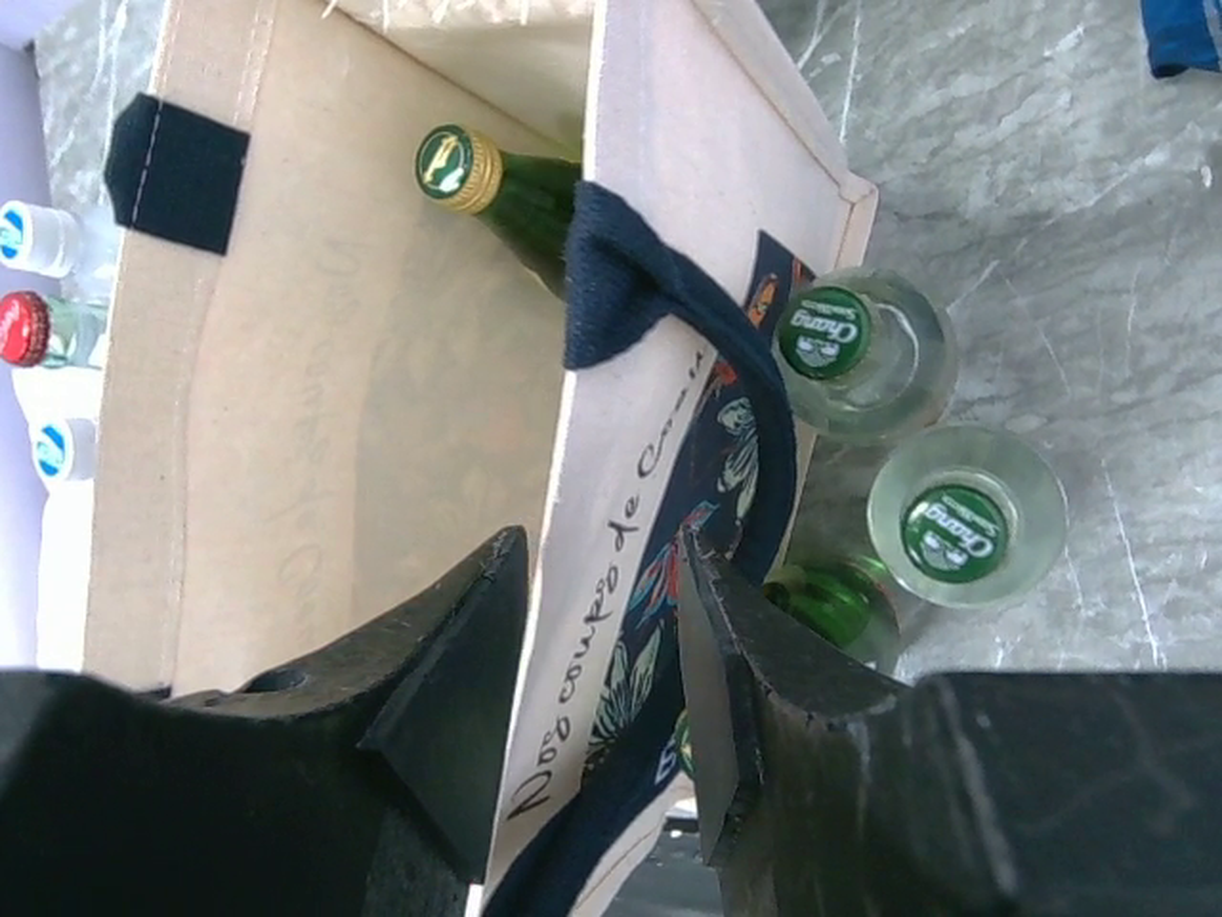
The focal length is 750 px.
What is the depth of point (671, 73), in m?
0.177
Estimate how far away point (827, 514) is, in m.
0.382
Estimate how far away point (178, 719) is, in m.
0.041
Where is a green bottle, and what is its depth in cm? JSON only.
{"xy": [520, 195], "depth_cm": 27.5}
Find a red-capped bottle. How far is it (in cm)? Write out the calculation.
Position in the image: (52, 333)
Edge pixels: (50, 368), (55, 299)
Apparent size = √((55 - 50)² + (368 - 299)²) = 69 px
Real size ≈ 2.6 cm
Depth = focal length × real size / apparent size = 750 × 2.6 / 69 = 28.3 cm
